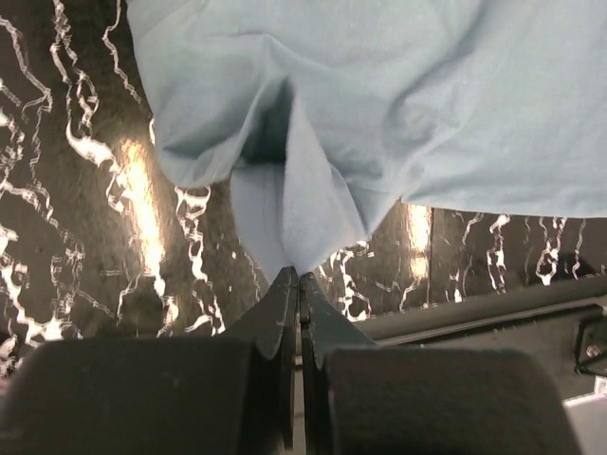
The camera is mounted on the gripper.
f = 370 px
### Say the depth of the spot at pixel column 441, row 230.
Around 342 mm.

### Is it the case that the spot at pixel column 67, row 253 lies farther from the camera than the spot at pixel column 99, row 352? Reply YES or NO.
YES.

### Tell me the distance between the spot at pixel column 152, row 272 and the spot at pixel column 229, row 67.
Around 167 mm.

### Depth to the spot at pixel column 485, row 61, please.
Around 296 mm.

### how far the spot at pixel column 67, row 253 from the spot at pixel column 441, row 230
Around 314 mm.

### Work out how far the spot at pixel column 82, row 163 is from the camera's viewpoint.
Around 262 mm.

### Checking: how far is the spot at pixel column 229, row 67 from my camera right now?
Around 245 mm.

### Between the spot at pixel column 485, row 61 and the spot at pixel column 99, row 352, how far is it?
Around 344 mm.

